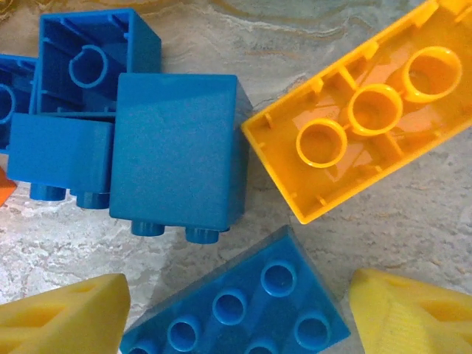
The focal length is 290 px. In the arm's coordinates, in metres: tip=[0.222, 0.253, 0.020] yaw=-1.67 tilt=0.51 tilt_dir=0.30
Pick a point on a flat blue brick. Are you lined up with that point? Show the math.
Flat blue brick: pixel (243, 302)
Going straight down, the gripper lands at: (240, 286)
Error right in the image: about 0.004 m
Error up in the image: about 0.001 m
Image right, in the arm's axes = (cos(yaw), sin(yaw)) = (cos(-1.67), sin(-1.67)) = (-0.099, -0.995)
Image up, in the arm's axes = (-sin(yaw), cos(yaw)) = (0.995, -0.099)
Move = error right * image right + error up * image up = 0.004 * (-0.099, -0.995) + 0.001 * (0.995, -0.099) = (0.001, -0.004) m
New position = tip + move = (0.222, 0.253) + (0.001, -0.004) = (0.223, 0.249) m
Distance to move = sqrt(0.001^2 + (-0.004)^2) = 0.004 m
Lined up (within 0.02 m)? 0.004 < 0.02, so yes
